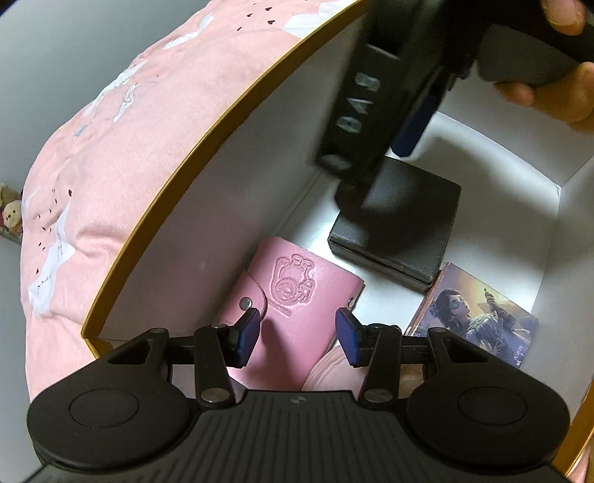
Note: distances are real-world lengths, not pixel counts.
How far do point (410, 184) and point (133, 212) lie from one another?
0.221m

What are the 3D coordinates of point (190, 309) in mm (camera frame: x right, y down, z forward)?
(-71, 41, 173)

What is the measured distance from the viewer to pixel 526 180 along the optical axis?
173 mm

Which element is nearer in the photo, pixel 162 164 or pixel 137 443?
pixel 137 443

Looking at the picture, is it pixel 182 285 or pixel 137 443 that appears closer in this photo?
pixel 137 443

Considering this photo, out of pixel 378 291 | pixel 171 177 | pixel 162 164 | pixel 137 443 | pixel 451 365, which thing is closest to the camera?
pixel 137 443

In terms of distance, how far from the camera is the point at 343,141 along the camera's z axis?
0.095m

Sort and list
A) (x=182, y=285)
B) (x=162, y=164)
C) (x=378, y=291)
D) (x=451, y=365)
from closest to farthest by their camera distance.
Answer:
(x=451, y=365) → (x=182, y=285) → (x=378, y=291) → (x=162, y=164)

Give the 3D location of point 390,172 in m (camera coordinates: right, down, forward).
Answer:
(0.065, -0.053, 0.179)

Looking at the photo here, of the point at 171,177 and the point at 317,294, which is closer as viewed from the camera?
the point at 171,177

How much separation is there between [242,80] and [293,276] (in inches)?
7.99

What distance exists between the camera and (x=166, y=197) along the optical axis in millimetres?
117

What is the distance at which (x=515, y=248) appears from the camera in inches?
6.37

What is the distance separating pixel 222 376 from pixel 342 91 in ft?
0.315

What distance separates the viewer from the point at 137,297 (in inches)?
5.08

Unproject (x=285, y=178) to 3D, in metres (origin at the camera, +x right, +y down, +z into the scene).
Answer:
(-0.008, -0.050, 0.193)

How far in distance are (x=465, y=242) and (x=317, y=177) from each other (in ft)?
0.421

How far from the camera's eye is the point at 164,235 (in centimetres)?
12.7

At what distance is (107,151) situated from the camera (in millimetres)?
229

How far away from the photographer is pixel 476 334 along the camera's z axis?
140 millimetres

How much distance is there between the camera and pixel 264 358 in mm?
172

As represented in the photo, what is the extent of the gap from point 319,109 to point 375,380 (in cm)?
17.7

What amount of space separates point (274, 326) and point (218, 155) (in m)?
0.113
